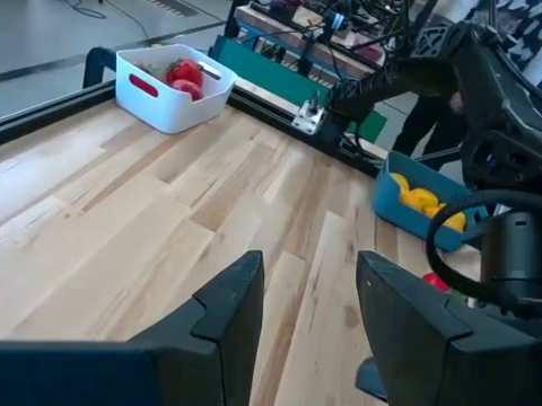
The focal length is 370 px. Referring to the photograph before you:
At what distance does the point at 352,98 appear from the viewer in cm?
68.4

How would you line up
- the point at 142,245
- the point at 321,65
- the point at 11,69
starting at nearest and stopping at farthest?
the point at 142,245
the point at 321,65
the point at 11,69

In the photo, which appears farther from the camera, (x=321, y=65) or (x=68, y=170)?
(x=321, y=65)

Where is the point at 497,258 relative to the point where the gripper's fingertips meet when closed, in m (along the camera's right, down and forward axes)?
(0.129, 0.015, 0.115)

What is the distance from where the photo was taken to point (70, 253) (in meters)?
0.367

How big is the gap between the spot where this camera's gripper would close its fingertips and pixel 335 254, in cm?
42.6

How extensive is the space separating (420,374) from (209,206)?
0.449 m

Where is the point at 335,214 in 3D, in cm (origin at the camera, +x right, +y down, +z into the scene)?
(10.8, 2.0, 60.5)

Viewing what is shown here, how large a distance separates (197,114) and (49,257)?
357mm

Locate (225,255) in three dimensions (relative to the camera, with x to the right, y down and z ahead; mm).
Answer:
(-55, 63, 443)

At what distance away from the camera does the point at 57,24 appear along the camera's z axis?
295.6cm

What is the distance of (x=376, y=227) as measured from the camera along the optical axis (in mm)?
620

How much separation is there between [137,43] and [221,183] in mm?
3208

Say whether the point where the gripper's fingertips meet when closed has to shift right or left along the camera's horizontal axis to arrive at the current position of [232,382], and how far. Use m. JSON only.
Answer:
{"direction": "left", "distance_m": 0.020}

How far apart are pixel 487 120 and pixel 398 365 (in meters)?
0.267

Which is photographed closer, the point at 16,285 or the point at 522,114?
the point at 522,114

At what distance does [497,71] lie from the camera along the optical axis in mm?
319

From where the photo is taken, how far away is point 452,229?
0.610 metres

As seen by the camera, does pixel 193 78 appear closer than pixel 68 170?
No

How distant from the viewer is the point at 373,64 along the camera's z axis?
172.9cm

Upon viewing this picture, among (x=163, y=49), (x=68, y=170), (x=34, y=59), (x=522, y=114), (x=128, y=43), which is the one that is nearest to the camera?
(x=522, y=114)

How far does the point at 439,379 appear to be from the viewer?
62mm

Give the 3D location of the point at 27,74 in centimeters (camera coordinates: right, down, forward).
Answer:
(-148.0, -78.0, 225.3)

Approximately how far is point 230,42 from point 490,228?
1.683 meters

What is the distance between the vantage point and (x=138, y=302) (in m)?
0.352

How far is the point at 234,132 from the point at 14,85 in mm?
2074

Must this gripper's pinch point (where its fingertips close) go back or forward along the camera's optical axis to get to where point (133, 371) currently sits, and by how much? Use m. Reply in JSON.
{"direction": "back", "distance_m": 0.074}
